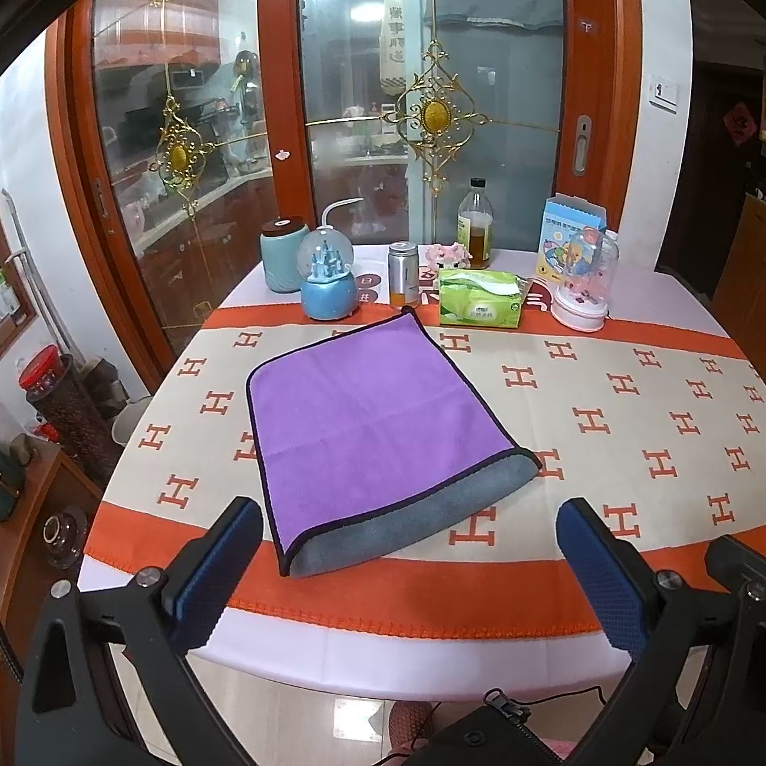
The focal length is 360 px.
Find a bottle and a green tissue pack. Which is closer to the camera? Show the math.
Bottle: pixel (474, 224), depth ≈ 67.3 cm
Green tissue pack: pixel (482, 298), depth ≈ 54.9 cm
Compare the depths: 54.9 < 67.3
Closer: green tissue pack
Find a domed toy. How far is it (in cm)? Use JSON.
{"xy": [582, 283], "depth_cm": 55.3}
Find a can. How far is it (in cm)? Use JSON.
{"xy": [403, 276], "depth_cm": 58.6}
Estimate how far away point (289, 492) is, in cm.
37.3
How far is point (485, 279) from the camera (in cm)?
56.5
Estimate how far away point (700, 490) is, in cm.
35.0
